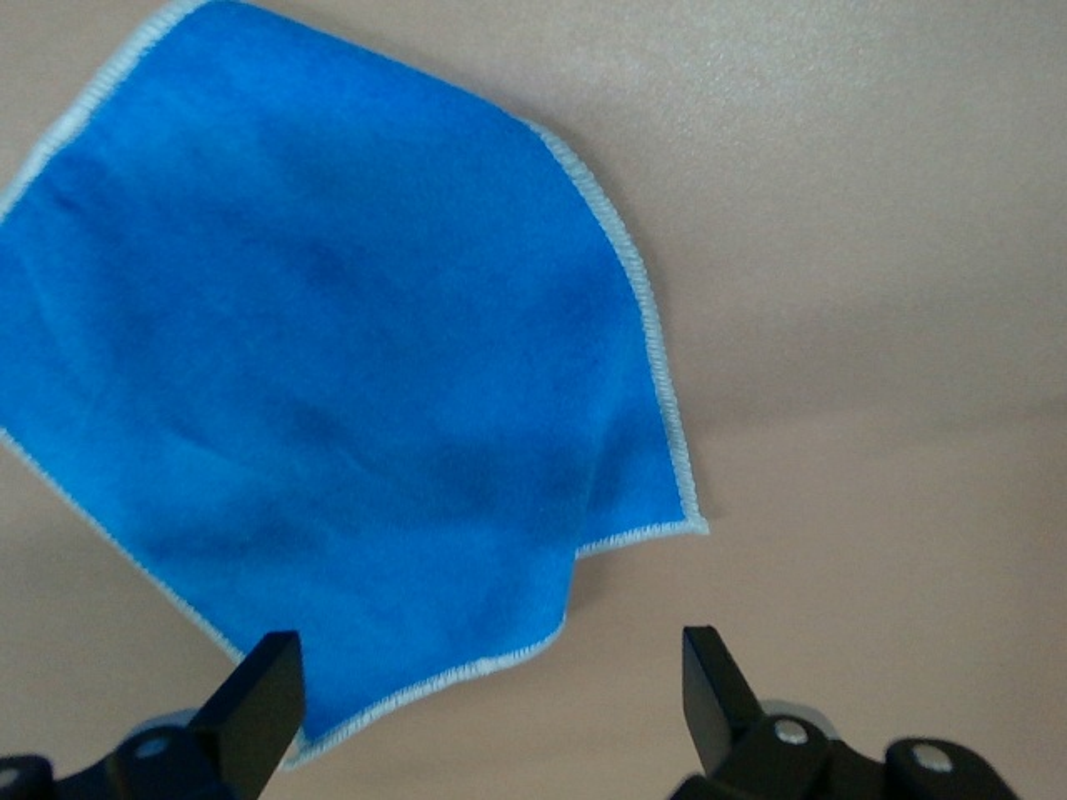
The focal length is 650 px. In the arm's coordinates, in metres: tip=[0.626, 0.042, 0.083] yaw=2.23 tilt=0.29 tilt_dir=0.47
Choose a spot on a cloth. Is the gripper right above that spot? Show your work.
Cloth: pixel (330, 345)
Going straight down, the gripper lands at: (517, 476)
Gap right in the picture ≈ -0.063 m
Gap up in the picture ≈ 0.050 m
Picture right, in the arm's axes = (cos(yaw), sin(yaw)) = (cos(2.23), sin(2.23)) = (-0.612, 0.790)
Picture up, in the arm's axes = (-sin(yaw), cos(yaw)) = (-0.790, -0.612)
Move = gap right * picture right + gap up * picture up = -0.063 * (-0.612, 0.790) + 0.050 * (-0.790, -0.612) = (-0.001, -0.080) m
Target = tip + move = (0.626, 0.042) + (-0.001, -0.080) = (0.625, -0.038) m
Distance to move = sqrt((-0.001)^2 + (-0.080)^2) = 0.080 m
Lined up (within 0.02 m)? 0.080 >= 0.02, so no
